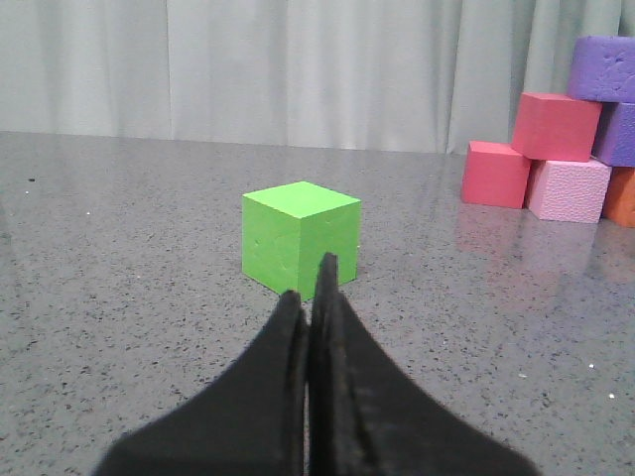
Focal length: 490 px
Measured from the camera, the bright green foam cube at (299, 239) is 306 mm away.
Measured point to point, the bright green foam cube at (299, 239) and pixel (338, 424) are 235 mm apart.
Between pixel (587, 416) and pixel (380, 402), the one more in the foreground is pixel (380, 402).
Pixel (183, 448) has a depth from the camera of 56 mm.
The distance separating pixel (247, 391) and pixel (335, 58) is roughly 730 mm.
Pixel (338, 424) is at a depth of 72 mm.
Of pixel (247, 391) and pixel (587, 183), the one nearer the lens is pixel (247, 391).
